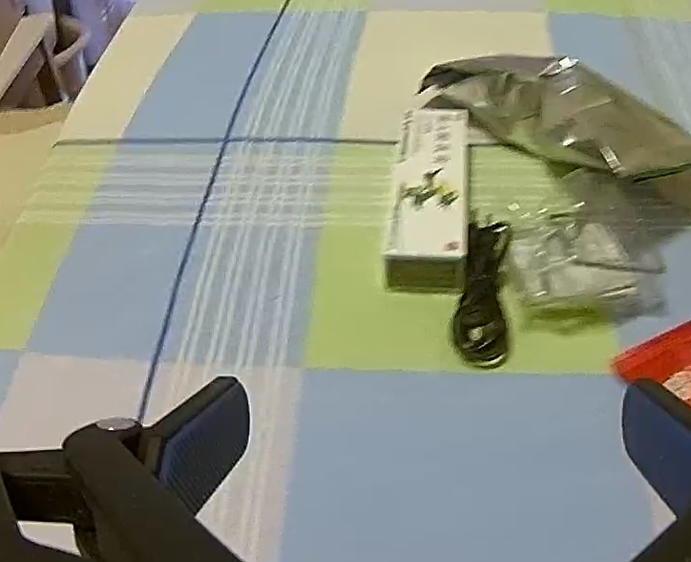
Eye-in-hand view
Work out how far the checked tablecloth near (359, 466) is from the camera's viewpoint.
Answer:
Around 28.9 centimeters
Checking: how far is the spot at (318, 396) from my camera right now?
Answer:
Around 31.6 centimeters
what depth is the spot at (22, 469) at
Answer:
Around 9.3 centimeters
